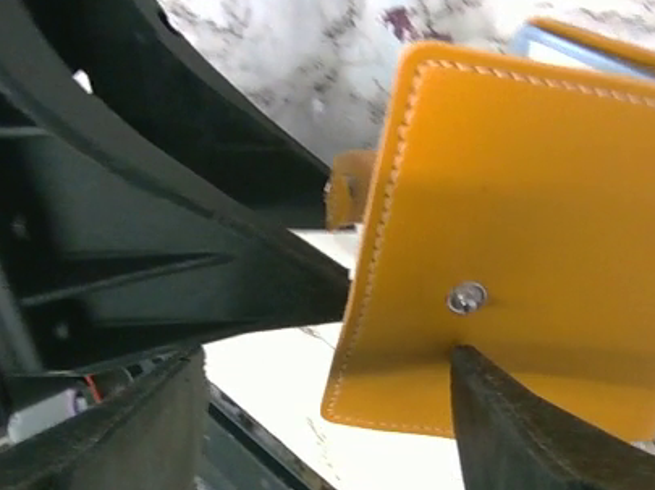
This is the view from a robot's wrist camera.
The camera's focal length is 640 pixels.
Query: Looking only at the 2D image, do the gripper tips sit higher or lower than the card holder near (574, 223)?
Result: lower
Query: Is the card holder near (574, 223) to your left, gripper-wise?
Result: no
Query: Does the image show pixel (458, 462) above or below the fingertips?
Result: below
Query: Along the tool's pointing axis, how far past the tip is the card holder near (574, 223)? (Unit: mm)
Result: 7 mm
